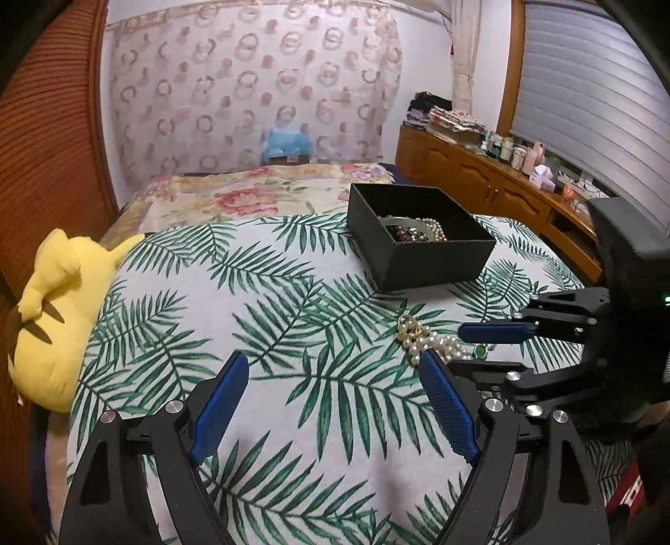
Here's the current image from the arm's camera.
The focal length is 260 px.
what depth is the spot at pixel x=467, y=436 at
In inches, please. Leave out the unit. -> 2.5
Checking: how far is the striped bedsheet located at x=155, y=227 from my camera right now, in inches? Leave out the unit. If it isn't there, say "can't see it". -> can't see it
In terms of depth, which comes first from the camera: the spot at pixel x=427, y=475 or the spot at pixel x=514, y=208? -> spot at pixel x=427, y=475
